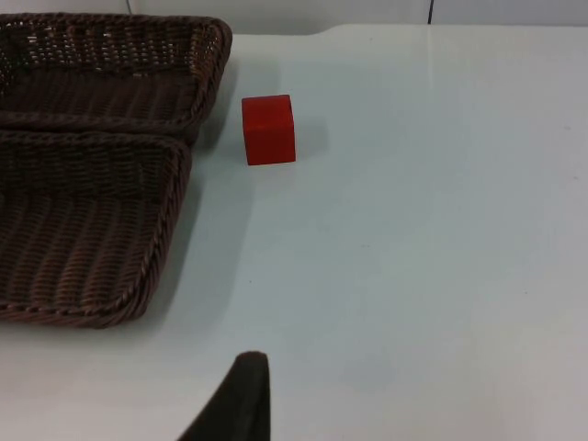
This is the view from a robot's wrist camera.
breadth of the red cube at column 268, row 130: 4.9 cm.
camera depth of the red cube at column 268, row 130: 54.0 cm.
